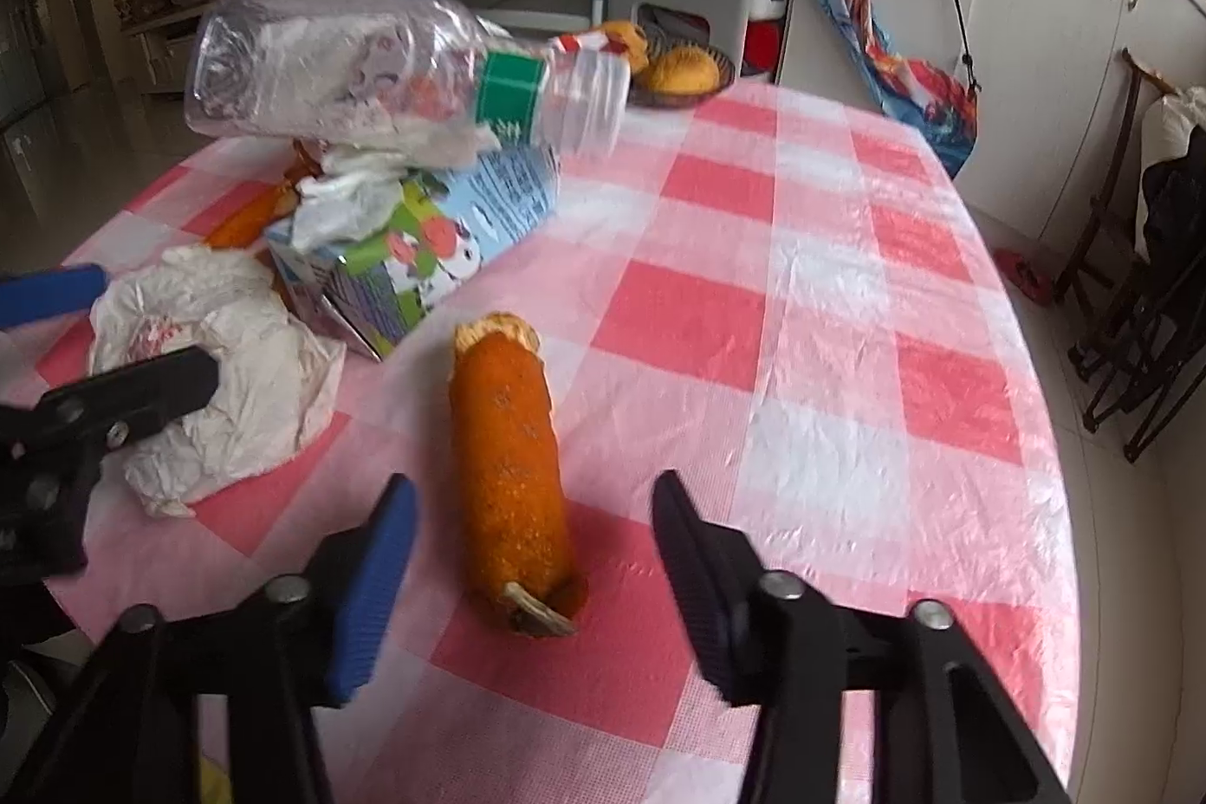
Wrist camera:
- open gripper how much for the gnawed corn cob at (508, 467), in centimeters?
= 2.7
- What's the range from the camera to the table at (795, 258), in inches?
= 8.5
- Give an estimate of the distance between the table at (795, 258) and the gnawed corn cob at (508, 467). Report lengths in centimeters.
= 16.8
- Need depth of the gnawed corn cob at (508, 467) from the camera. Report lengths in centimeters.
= 12.7
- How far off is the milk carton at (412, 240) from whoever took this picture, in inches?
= 6.7
